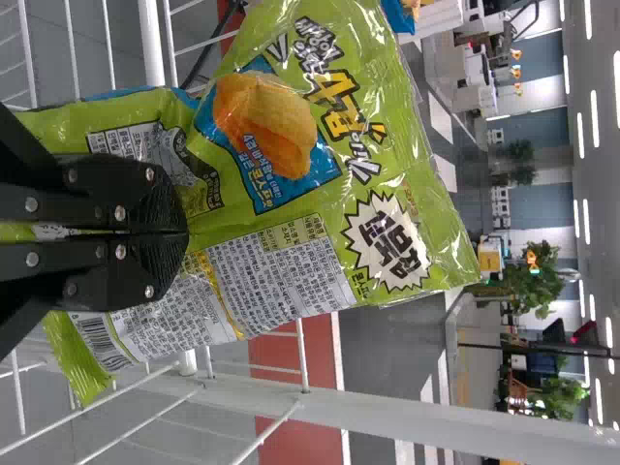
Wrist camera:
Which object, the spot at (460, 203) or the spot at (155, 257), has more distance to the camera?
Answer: the spot at (460, 203)
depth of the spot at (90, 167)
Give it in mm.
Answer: ~112 millimeters
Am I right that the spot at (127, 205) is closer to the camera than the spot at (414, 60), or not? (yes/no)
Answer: yes
